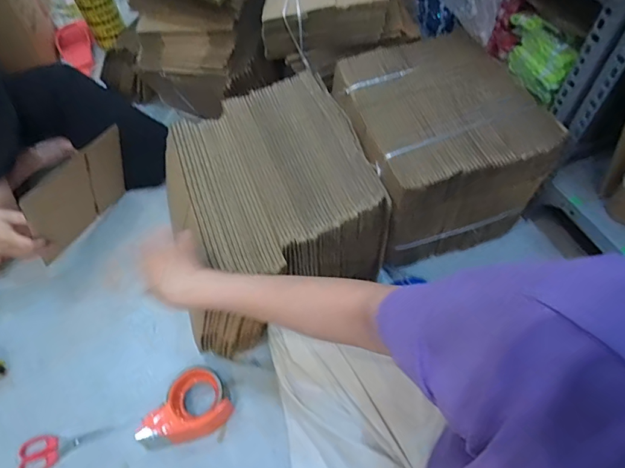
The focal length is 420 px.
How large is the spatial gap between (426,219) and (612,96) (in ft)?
1.137

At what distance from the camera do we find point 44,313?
2.748 feet

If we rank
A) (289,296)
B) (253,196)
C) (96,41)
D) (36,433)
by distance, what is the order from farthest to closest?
1. (96,41)
2. (36,433)
3. (253,196)
4. (289,296)

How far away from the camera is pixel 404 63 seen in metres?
0.782

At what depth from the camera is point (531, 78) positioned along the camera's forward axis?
29.94 inches

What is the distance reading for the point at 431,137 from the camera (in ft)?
2.245

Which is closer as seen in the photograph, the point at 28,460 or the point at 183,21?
the point at 28,460

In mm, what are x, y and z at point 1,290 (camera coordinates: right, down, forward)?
(-656, 119, 879)

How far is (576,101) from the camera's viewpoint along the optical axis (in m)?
0.683

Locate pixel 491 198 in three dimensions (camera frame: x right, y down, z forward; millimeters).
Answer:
(307, -62, 715)

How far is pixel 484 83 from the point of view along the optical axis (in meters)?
0.725

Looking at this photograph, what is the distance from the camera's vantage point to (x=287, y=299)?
1.489 feet

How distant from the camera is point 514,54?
805 millimetres

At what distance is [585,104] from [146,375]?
2.898 ft

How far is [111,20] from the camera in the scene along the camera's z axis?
1.289 metres

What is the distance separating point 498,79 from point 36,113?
1018 millimetres

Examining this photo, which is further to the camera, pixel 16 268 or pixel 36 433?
pixel 16 268

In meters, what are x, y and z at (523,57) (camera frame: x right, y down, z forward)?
(0.394, -0.329, 0.777)

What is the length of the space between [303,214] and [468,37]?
45.8 cm

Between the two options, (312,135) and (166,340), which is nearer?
(312,135)

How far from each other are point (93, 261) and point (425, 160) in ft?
2.324

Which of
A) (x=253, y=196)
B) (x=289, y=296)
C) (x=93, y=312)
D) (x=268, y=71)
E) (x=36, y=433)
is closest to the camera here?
(x=289, y=296)

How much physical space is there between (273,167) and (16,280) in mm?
639
